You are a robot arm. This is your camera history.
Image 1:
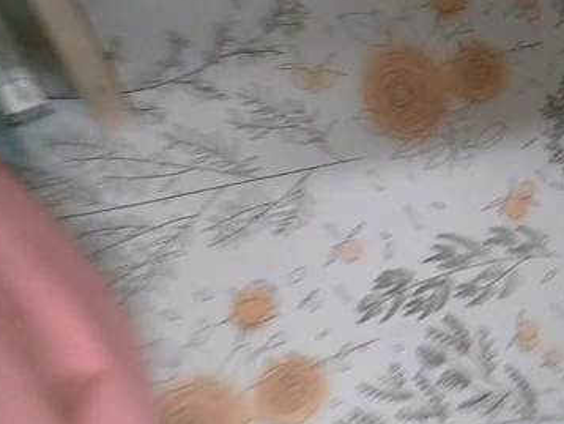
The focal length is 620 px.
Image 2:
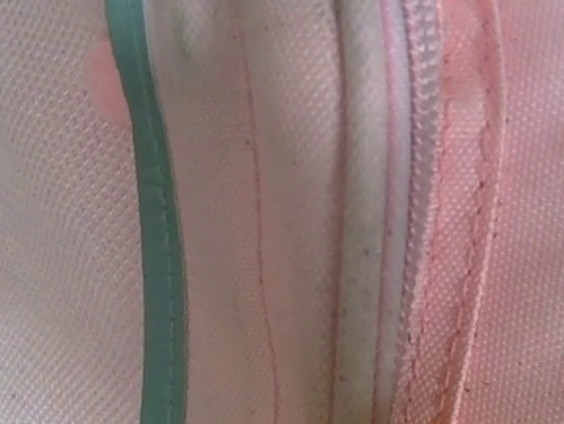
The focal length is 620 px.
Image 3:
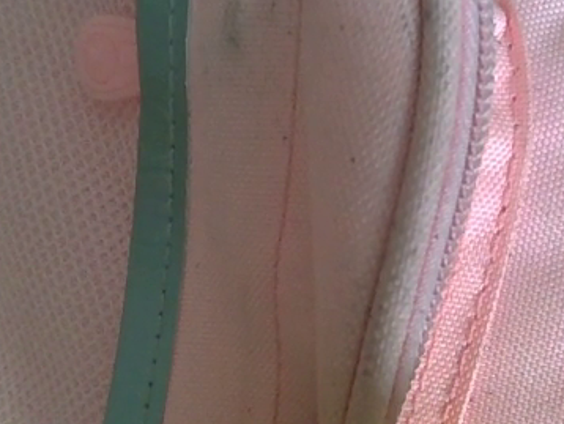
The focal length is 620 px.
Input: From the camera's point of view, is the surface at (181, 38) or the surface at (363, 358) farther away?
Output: The surface at (181, 38).
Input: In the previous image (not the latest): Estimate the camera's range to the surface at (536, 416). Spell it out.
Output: Four inches.
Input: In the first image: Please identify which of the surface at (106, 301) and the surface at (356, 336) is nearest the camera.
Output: The surface at (106, 301).
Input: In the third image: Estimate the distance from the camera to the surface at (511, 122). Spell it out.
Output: Four inches.
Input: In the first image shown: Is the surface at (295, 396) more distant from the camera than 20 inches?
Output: No.
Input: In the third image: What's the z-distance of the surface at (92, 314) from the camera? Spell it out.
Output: Four inches.
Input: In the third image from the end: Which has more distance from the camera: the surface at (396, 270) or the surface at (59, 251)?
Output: The surface at (396, 270).
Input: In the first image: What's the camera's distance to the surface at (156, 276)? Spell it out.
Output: Ten inches.
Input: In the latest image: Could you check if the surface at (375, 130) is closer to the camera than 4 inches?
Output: Yes.
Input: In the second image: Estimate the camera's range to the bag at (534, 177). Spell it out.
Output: Four inches.
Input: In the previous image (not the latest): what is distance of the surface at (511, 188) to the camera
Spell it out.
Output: Four inches.
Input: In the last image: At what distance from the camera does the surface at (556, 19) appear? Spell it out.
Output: Four inches.
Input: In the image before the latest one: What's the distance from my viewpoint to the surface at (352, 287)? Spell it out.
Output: Three inches.
